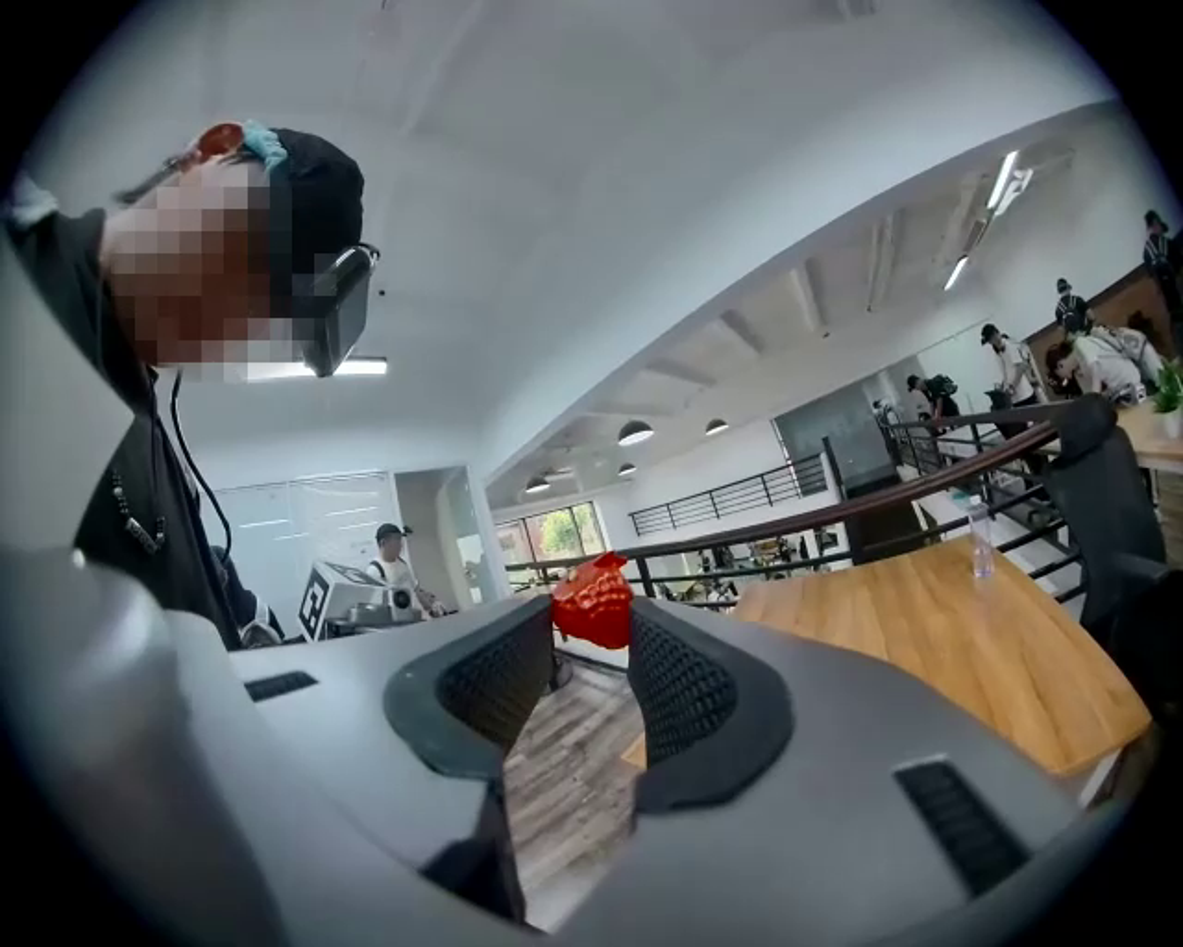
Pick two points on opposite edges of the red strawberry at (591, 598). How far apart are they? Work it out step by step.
Real size ≈ 3.2 cm
Edges: (588, 640), (595, 559)
Size in pixels = √((595 - 588)² + (640 - 559)²) = 81 px
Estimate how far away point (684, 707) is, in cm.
6.5
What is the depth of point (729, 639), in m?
0.067
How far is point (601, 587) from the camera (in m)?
0.103
